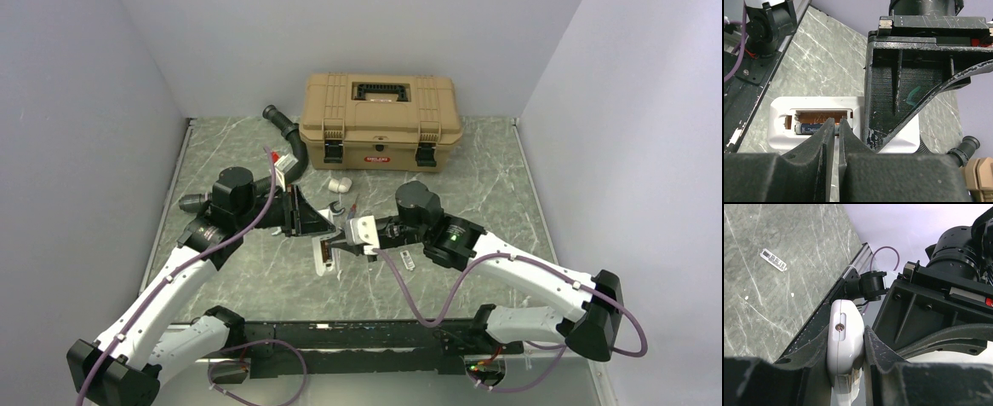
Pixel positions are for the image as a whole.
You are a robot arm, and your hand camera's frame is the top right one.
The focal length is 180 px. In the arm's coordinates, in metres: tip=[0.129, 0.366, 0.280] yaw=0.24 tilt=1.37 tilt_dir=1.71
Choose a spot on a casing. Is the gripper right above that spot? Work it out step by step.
Casing: pixel (784, 137)
Spot straight below the gripper: (780, 164)
Error right in the image ≈ -0.035 m (measured in the arm's xy plane; from this camera angle, the point appears right of the landing spot)
Error up in the image ≈ -0.009 m (measured in the arm's xy plane; from this camera angle, the point appears above the landing spot)
Image right, in the arm's axes = (cos(yaw), sin(yaw)) = (cos(0.24), sin(0.24)) = (0.971, 0.238)
Image up, in the arm's axes = (-sin(yaw), cos(yaw)) = (-0.238, 0.971)
Move = error right · image right + error up · image up = -0.035 · (0.971, 0.238) + (-0.009) · (-0.238, 0.971) = (-0.032, -0.017) m
New position = tip + move = (0.129, 0.366) + (-0.032, -0.017) = (0.097, 0.349) m
Distance to move = √((-0.032)² + (-0.017)²) = 0.036 m
Lined up (within 0.02 m)? 0.036 ≥ 0.02, so no
